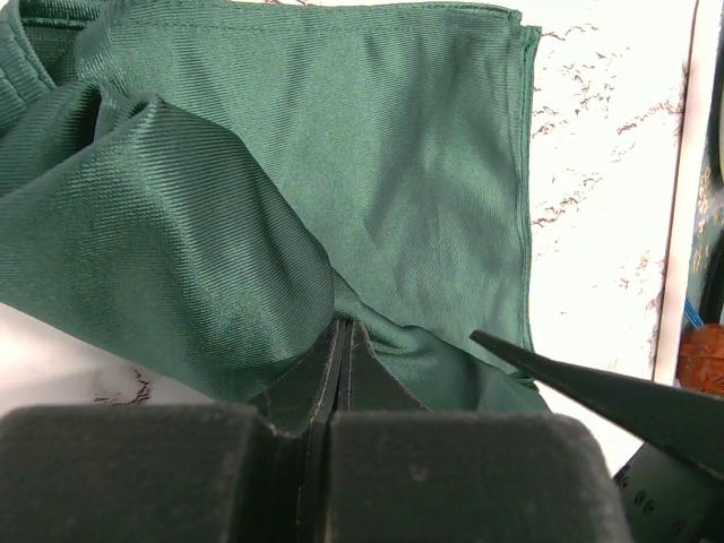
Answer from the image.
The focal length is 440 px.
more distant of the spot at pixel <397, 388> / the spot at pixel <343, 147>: the spot at pixel <343, 147>
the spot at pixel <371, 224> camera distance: 16 cm
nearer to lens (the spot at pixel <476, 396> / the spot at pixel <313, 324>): the spot at pixel <313, 324>
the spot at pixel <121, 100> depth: 10 cm
